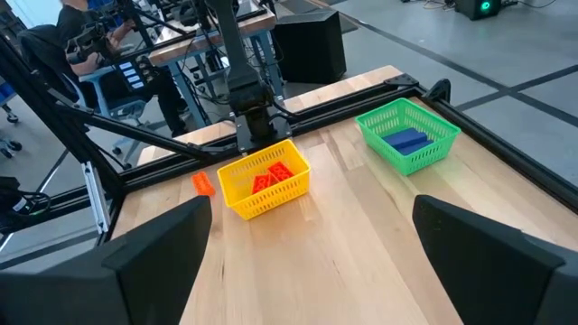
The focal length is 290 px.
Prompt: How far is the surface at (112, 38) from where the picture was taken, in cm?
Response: 180.1 cm or so.

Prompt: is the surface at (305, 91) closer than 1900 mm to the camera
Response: No

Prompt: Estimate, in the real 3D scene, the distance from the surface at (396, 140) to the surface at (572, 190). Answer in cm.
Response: Straight line: 25.0 cm.

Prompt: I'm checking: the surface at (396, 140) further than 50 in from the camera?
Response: No

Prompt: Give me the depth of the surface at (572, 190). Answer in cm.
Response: I'd estimate 38.6 cm.

